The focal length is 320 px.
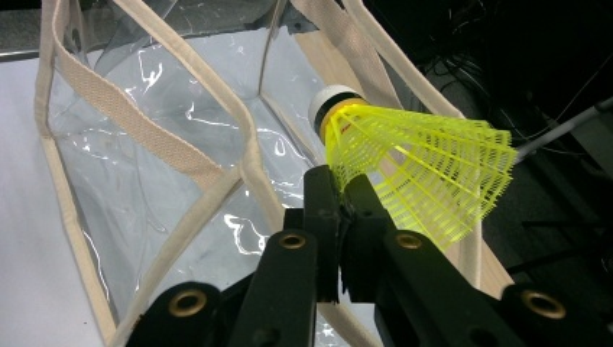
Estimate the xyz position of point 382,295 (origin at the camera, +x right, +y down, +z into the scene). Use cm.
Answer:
(1.9, 3.0, 7.6)

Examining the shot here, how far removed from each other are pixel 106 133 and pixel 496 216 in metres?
1.362

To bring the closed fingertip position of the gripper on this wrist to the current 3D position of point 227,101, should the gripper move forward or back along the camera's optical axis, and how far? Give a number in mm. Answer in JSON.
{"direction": "forward", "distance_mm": 46}

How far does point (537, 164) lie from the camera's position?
1465 mm

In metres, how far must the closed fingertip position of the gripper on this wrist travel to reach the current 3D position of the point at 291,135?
0.270

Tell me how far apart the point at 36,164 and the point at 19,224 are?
0.057m

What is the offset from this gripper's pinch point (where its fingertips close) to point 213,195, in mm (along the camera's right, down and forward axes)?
(-51, 4, 30)

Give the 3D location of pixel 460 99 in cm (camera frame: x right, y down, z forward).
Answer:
(74.7, -35.8, 151.3)

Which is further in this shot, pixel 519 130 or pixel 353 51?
pixel 519 130

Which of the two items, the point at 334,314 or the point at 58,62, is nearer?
the point at 334,314

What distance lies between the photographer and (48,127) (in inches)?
10.93

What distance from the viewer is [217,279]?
0.284 m

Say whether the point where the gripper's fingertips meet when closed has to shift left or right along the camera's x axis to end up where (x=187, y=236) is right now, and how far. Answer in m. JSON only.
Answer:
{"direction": "left", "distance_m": 0.067}

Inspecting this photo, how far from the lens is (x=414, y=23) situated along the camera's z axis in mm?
1356

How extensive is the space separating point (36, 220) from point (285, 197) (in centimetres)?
22.0

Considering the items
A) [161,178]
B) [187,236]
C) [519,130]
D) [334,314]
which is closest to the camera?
[334,314]

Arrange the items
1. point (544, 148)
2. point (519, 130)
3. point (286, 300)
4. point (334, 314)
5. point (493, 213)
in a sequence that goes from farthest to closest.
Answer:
1. point (519, 130)
2. point (544, 148)
3. point (493, 213)
4. point (334, 314)
5. point (286, 300)

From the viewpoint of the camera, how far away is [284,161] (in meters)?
0.359

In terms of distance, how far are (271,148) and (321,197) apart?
0.918 ft

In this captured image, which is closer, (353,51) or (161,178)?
(353,51)

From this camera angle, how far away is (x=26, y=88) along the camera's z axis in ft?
1.021

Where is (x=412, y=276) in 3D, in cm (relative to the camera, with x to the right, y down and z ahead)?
(2.1, 2.0, 6.0)

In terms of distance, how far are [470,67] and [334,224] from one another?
1888 millimetres

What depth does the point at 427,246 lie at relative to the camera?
7.0 cm

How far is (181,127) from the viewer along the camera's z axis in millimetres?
334

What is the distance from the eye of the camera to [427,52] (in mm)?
1518

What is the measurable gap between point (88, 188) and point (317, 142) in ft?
0.781
